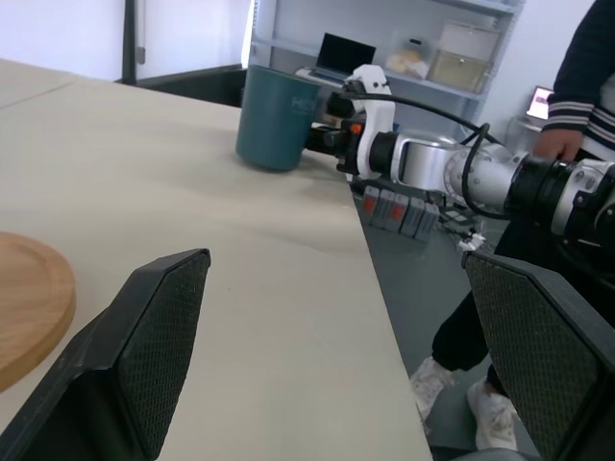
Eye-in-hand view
- How far does the spot at <576, 182> lie from the point of view of this shot? Give it in millimeters. Reply in plain English.
- 321 millimetres or so.
- How far does the spot at <523, 178> lie from the point of view of this shot? Give it in millimeters. Reply in plain English.
- 352 millimetres or so.
- How far does the spot at <439, 177> lie from the point of view of this shot? Give it in millimeters. Reply in plain English.
- 412 millimetres or so.
- How far does the spot at <315, 95> lie from the point of view of this shot? Give it in millimeters. Reply in plain English.
- 438 millimetres or so.
- How far does the spot at <506, 190> lie from the point of view of this shot? Give it in millimeters. Reply in plain English.
- 361 millimetres or so.
- How far does the spot at <587, 151> lie from the point of view of this shot? Give it in millimeters. Reply in plain English.
- 784 millimetres or so.
